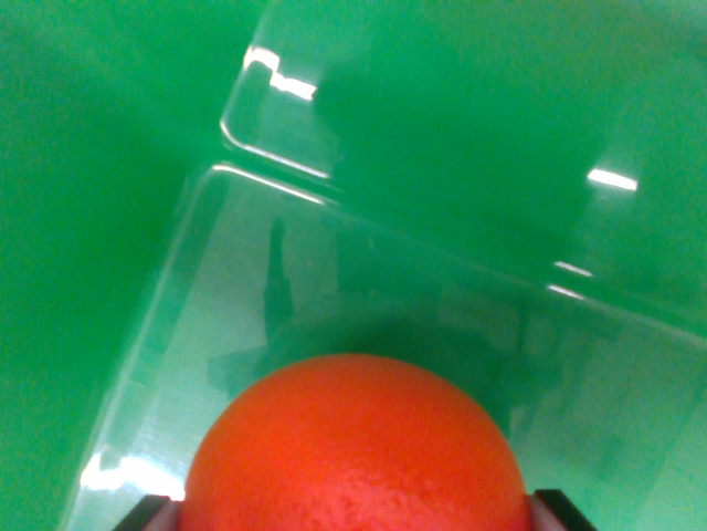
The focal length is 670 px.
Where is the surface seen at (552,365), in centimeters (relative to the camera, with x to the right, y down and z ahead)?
(5.2, 2.5, 18.1)

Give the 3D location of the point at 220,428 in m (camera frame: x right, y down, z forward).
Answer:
(-0.029, 0.032, 0.142)

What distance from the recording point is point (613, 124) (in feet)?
0.58

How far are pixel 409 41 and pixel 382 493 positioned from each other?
11.5cm

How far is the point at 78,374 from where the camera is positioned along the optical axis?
6.72 inches

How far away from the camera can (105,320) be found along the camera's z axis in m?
0.17

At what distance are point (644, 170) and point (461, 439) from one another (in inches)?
3.67

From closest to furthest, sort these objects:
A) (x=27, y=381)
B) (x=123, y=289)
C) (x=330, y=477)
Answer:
1. (x=330, y=477)
2. (x=27, y=381)
3. (x=123, y=289)

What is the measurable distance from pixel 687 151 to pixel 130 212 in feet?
0.47

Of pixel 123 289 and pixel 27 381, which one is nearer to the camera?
pixel 27 381

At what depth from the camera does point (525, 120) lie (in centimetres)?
17.9

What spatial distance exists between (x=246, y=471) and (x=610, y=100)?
0.13 metres

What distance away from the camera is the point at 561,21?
0.581 ft

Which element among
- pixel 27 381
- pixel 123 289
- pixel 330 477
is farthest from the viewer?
pixel 123 289

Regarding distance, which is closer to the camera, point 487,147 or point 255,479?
point 255,479

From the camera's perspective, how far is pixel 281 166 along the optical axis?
181 millimetres

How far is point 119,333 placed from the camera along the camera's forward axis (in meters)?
0.18

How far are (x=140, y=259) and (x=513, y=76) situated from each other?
0.11 m

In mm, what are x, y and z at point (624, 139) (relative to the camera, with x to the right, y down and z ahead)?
(70, -35, 178)

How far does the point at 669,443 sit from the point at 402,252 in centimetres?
8.7

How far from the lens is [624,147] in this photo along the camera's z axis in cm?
17.8

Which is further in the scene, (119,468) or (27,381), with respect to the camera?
(119,468)

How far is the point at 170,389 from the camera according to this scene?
0.19 m
